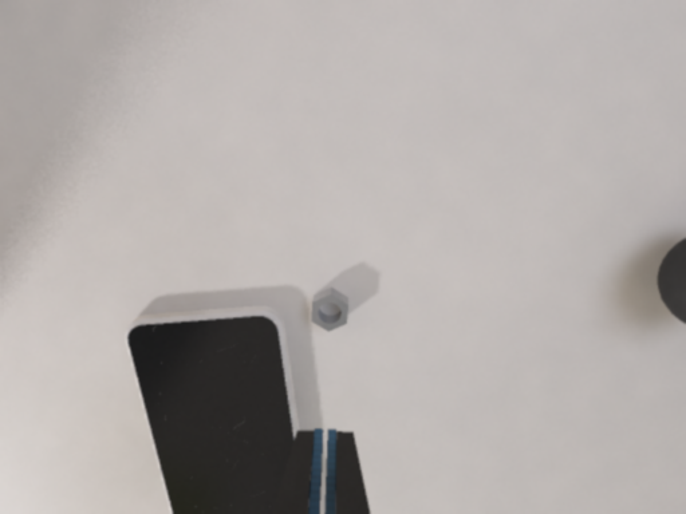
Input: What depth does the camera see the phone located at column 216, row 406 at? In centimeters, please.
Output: About 22.3 centimeters.
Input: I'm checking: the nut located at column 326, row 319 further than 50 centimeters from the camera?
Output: No.
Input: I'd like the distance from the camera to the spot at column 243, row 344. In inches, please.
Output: About 8.4 inches.
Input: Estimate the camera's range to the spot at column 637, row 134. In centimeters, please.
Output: About 19.0 centimeters.
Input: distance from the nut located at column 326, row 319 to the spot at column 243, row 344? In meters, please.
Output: About 0.040 meters.
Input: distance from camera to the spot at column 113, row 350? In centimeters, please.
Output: About 22.3 centimeters.
